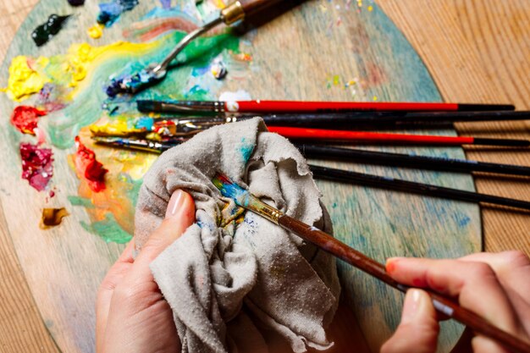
What's the depth of the red-handled paintbrush @ [314, 107] in this frame?
It's 47.1cm away.
What's the depth of point [459, 173] in this frame?
It's 46.6cm away.
What's the depth of point [119, 114] in this frame?
It's 47.4cm away.
What's the depth of point [394, 134] in this frame?
It's 47.3cm away.
